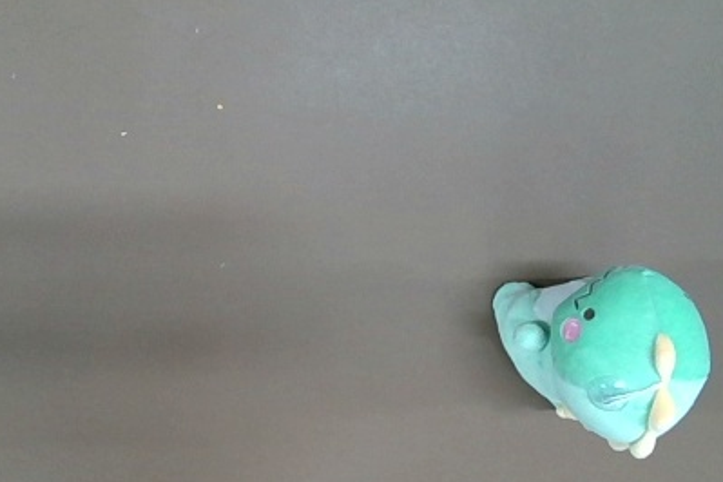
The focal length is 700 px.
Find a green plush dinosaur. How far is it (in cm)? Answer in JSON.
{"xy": [606, 357], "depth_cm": 46.6}
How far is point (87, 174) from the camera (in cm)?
59.0
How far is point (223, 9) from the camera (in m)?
0.558
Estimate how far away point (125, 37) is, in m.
0.562
